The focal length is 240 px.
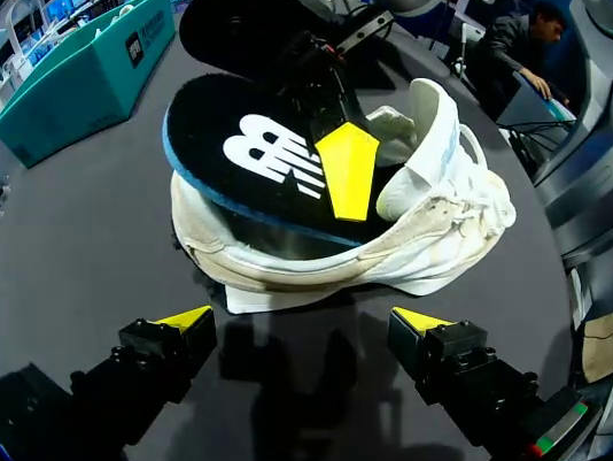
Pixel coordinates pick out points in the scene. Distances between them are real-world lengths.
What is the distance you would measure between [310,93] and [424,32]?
2.616 metres

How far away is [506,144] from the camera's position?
29.3 cm

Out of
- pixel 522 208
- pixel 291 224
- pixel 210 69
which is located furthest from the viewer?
pixel 210 69

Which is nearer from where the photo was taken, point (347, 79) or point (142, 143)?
point (347, 79)

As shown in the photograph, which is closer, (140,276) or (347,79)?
(347,79)

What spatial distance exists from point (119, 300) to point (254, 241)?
17.0cm

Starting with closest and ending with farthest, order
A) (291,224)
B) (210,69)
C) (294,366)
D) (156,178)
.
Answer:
(291,224) → (294,366) → (156,178) → (210,69)

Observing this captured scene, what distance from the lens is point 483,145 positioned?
0.279m

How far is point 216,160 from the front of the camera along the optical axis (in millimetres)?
70

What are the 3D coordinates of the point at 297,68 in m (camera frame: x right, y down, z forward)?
(-0.006, -0.092, 0.117)

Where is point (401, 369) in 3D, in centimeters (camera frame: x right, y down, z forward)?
(7.6, 11.4, 16.4)

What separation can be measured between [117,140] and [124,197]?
4.22 inches

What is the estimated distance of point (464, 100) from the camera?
0.327m

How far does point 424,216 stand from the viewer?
0.333 feet

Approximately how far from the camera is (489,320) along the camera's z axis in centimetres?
18.0

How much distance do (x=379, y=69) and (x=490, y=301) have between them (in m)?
0.379

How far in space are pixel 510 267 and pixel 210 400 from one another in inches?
12.88

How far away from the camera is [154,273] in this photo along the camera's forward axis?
0.598ft

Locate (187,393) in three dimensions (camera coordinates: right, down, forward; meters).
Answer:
(-0.096, 0.131, 0.145)

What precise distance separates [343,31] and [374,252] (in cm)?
12.3

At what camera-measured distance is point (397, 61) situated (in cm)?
35.4

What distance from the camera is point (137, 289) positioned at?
174 mm

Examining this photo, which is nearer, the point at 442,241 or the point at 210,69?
the point at 442,241
